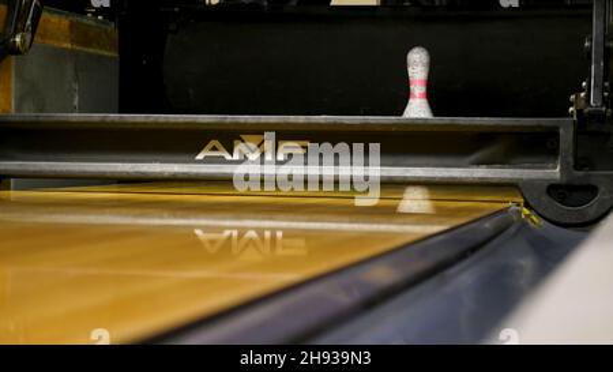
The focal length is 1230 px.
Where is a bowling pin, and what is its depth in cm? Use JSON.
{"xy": [418, 83], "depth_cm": 346.3}
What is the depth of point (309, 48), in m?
3.98
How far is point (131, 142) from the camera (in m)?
2.89
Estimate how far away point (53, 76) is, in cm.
358.0
